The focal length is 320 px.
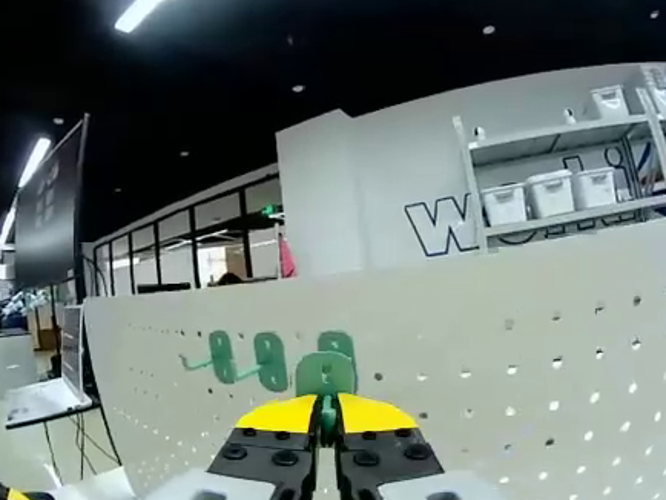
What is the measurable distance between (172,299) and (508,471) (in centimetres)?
29.8

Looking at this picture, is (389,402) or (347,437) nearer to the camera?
(347,437)

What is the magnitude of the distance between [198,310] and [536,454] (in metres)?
0.27

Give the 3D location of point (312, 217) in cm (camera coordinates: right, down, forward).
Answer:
(-18.3, -29.3, 287.9)

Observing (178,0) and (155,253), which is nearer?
(178,0)

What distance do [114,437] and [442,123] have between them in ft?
9.53

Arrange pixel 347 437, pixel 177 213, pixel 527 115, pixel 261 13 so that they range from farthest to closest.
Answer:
pixel 177 213 > pixel 527 115 > pixel 261 13 > pixel 347 437

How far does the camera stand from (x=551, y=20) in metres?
1.56

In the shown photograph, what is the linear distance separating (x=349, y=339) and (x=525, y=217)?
6.563ft

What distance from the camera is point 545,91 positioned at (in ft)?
6.93

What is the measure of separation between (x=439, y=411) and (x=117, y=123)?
3.30 m

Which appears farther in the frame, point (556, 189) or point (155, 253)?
point (155, 253)

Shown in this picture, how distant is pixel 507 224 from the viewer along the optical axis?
181.2 centimetres

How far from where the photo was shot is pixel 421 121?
8.657ft

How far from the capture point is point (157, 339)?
0.28 m

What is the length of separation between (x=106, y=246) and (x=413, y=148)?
5.87 m

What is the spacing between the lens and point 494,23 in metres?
1.73

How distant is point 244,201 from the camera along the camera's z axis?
4038 mm

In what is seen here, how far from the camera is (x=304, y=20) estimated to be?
1768mm

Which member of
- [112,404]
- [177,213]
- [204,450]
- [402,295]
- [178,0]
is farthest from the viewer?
[177,213]

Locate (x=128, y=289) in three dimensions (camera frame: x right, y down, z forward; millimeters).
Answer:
(-3728, 736, 5059)

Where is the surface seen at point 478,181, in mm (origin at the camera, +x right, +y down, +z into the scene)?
(1161, -538, 2375)

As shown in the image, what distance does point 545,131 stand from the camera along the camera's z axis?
170.4 cm
